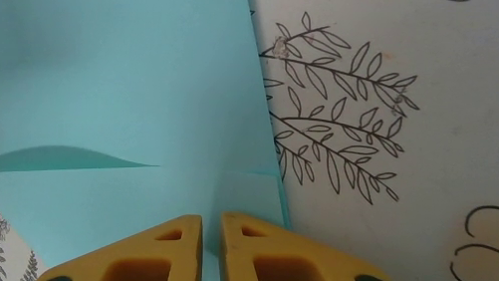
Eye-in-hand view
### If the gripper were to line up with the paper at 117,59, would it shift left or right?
Left

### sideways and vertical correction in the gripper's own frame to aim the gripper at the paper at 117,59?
Left: 0.025 m, then up: 0.034 m

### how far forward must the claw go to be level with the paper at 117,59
0.028 m

